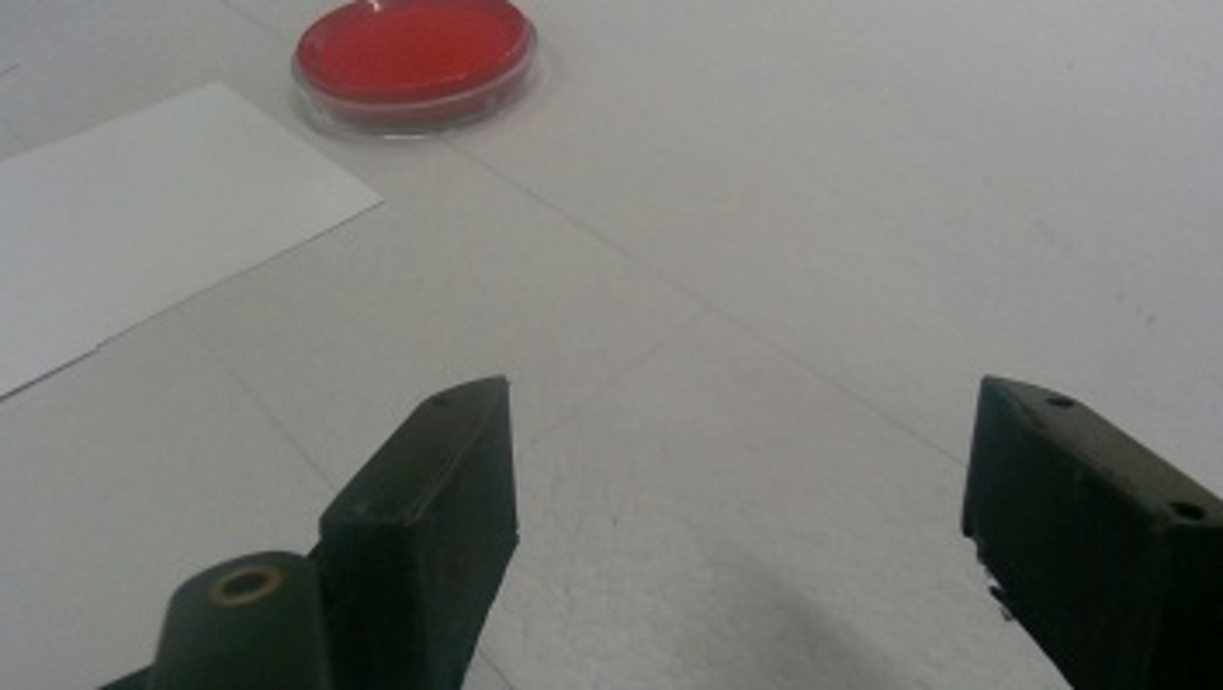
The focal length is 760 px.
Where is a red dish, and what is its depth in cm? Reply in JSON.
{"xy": [417, 57], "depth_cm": 24.5}
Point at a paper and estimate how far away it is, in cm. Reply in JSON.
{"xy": [98, 216], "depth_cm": 21.2}
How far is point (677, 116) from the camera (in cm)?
24.3
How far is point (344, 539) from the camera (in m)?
0.066
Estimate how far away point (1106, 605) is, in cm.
7.2
